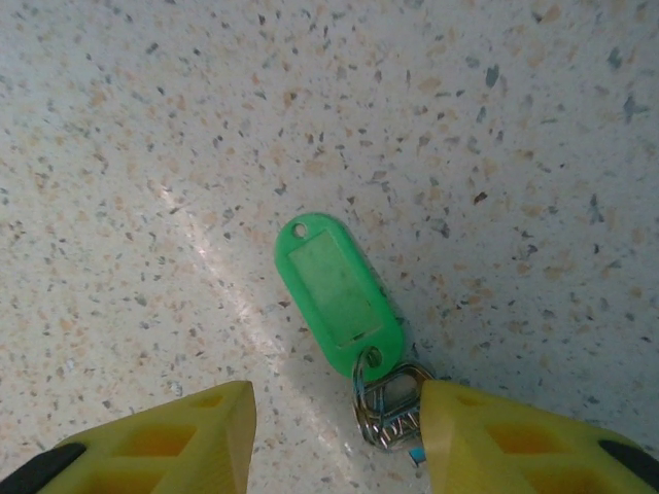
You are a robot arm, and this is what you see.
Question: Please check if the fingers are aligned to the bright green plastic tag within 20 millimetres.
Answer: Yes.

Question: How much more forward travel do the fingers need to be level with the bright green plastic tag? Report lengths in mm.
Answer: 23 millimetres.

